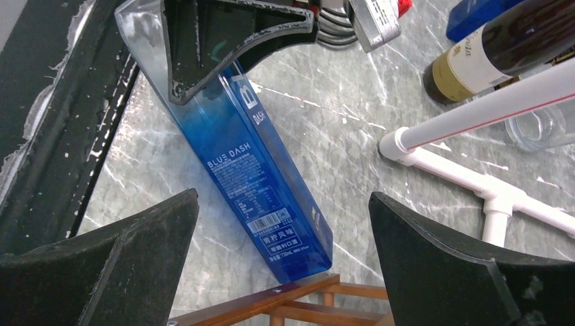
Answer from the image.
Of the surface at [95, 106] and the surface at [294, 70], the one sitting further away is the surface at [294, 70].
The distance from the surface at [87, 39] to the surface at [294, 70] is 9.3 inches.
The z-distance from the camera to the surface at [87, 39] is 12.5 inches.
